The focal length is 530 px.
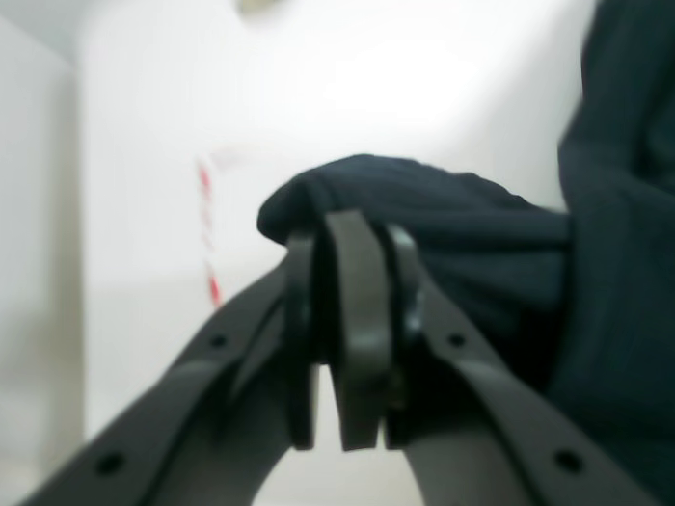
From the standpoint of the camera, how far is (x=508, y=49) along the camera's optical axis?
1.286ft

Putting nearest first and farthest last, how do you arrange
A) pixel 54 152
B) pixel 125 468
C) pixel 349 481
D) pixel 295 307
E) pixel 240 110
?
pixel 125 468
pixel 295 307
pixel 349 481
pixel 240 110
pixel 54 152

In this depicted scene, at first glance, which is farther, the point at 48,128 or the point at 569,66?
the point at 48,128

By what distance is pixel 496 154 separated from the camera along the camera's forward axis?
0.375m

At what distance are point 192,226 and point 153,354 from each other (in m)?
0.120

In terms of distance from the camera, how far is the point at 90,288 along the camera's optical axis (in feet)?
1.721

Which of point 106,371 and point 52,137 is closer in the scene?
point 106,371

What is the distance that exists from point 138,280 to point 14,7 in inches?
16.86

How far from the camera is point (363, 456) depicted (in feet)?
1.184

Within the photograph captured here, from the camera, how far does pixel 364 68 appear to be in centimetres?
44.6

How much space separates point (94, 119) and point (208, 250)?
24.4 cm

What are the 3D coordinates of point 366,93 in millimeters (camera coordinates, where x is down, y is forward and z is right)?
(-129, 438, 24)

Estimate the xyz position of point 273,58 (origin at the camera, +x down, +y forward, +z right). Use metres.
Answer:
(-0.178, 0.497, -0.059)

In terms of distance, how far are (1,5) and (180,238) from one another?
43.4 centimetres

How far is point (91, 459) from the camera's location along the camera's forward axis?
0.060m

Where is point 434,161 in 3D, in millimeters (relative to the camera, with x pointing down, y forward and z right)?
(-67, 396, 72)

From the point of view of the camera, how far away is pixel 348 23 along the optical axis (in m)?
0.467

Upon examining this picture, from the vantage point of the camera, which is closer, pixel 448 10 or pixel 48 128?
pixel 448 10

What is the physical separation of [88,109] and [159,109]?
11.1 centimetres

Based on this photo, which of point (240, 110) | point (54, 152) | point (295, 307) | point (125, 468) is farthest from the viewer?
point (54, 152)

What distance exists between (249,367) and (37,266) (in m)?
0.651

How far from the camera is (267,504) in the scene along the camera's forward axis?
0.382m

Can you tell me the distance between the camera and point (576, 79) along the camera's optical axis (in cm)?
36.4
